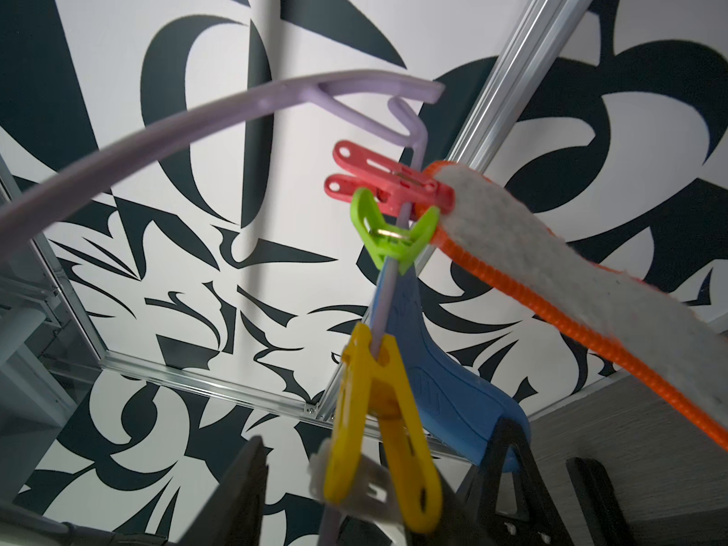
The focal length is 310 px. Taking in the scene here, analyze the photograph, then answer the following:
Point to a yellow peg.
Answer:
(353, 401)

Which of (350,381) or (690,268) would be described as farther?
(690,268)

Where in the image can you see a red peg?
(385, 184)

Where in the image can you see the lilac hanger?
[106, 156]

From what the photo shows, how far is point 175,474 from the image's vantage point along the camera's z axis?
593 mm

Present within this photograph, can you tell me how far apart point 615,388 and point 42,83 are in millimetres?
841

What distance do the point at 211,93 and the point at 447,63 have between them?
0.221 meters

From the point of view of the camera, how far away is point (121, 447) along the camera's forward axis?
0.583m

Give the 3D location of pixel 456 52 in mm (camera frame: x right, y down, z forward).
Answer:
(74, -170, 261)

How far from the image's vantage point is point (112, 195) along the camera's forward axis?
1.220 feet

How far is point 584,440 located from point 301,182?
1.959 ft

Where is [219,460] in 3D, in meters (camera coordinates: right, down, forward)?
(-0.317, 0.381, 0.636)

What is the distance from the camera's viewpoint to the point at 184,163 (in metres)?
0.339

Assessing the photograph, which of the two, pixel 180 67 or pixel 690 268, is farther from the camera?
pixel 690 268

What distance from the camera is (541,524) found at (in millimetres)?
212

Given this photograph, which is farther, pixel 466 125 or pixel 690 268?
pixel 690 268

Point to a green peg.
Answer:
(389, 237)

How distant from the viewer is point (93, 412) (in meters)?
0.599

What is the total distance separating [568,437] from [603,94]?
524 mm

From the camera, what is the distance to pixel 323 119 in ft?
0.987

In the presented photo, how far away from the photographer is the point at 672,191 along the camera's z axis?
341mm
